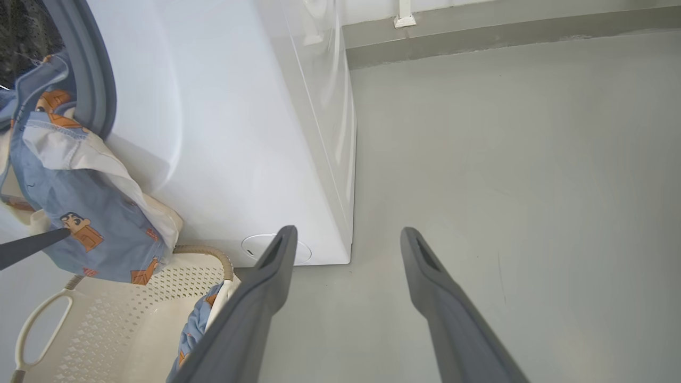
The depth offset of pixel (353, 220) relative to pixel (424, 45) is -26.3 centimetres.
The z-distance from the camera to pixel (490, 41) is 72.0 centimetres.
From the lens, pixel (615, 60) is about 59.6 centimetres away.
